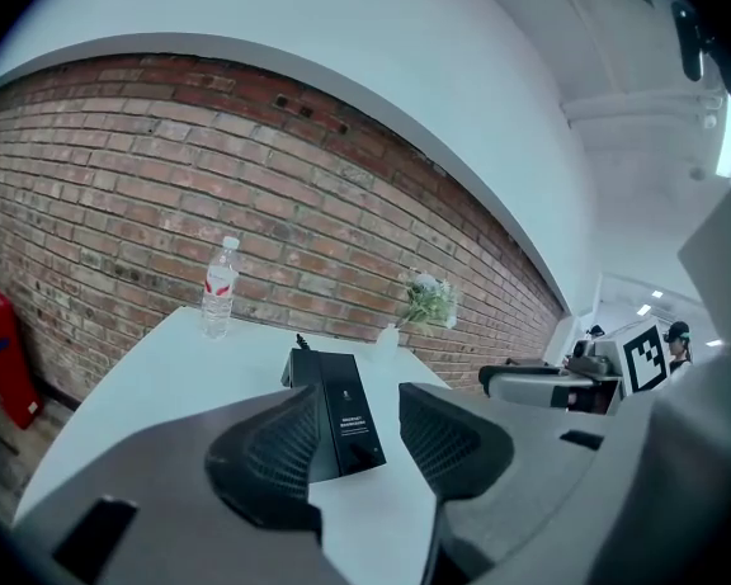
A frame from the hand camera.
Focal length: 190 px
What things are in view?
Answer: Bottle, black box, vase with flowers, table, brick wall, gripper, person.
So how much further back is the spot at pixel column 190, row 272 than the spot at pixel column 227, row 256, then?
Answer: 6.9 cm
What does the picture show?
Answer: A gripper reaches over a white table holding a clear bottle, a black box and a white vase of flowers, in front of a brick wall.
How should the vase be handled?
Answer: Grip gently and keep it upright.
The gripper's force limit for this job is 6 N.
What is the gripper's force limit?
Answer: The gripper's force limit is 6 N.
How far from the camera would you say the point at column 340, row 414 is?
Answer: 24.9 cm
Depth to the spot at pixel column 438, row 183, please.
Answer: 64.1 cm
